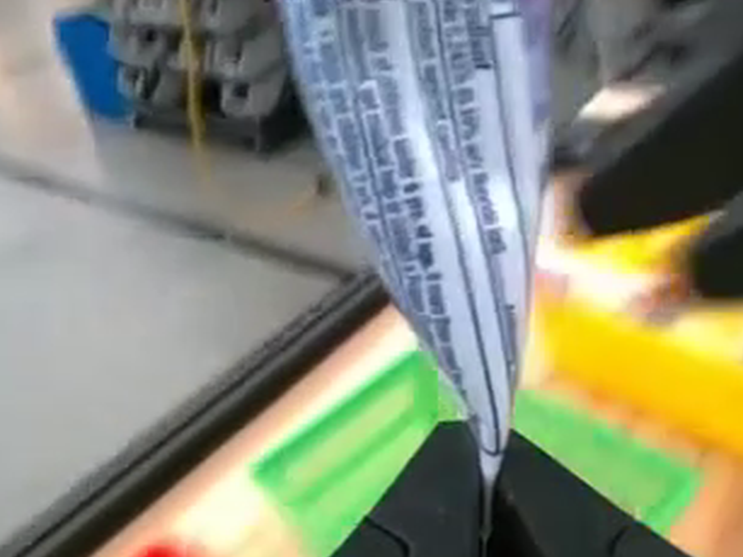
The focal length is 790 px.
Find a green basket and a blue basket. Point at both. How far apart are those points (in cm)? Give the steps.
Green basket: at (327, 475), depth ≈ 35.6 cm
Blue basket: at (78, 27), depth ≈ 358.9 cm
Gap across the image ≈ 206.9 cm
Depth gap = 358.9 - 35.6 = 323.3 cm
Distance = sqrt(gap across the image^2 + depth gap^2) = sqrt(206.9^2 + 323.3^2) = 383.8 cm
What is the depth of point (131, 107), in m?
3.55
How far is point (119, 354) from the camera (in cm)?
208.6
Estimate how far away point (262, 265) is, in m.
2.38
